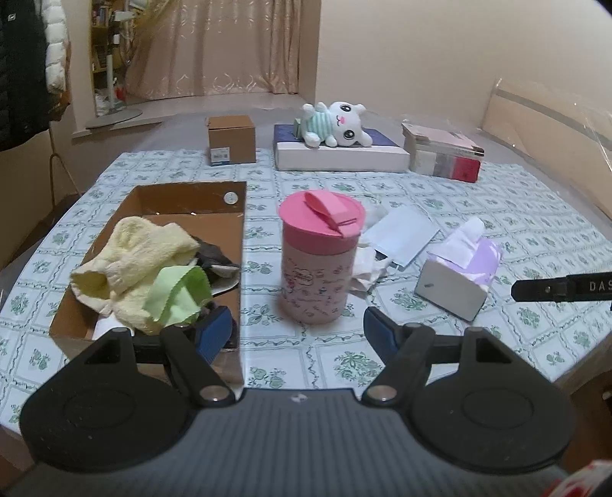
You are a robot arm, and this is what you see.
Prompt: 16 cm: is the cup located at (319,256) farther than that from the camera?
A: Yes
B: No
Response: A

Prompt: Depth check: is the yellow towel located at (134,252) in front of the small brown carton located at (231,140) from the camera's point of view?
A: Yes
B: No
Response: A

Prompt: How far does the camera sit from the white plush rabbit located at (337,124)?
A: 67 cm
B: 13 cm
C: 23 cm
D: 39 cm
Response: A

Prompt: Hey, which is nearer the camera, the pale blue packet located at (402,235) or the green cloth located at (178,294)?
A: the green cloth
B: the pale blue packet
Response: A

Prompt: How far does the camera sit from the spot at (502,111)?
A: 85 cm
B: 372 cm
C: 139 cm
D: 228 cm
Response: C

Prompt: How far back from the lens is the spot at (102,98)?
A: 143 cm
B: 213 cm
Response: A

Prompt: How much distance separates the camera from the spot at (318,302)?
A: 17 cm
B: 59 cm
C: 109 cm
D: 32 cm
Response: D

